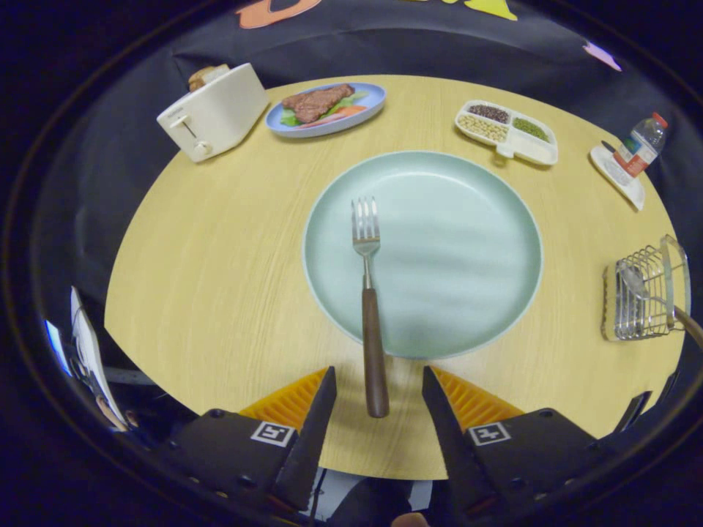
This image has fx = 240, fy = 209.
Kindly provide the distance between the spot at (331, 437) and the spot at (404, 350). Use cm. 11.7 cm or so.
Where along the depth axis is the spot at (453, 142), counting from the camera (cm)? Roughly 25.2 cm.
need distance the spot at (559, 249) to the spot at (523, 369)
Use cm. About 14.7 cm, straight-line.
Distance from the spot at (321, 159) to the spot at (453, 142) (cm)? It comes to 17.5 cm.
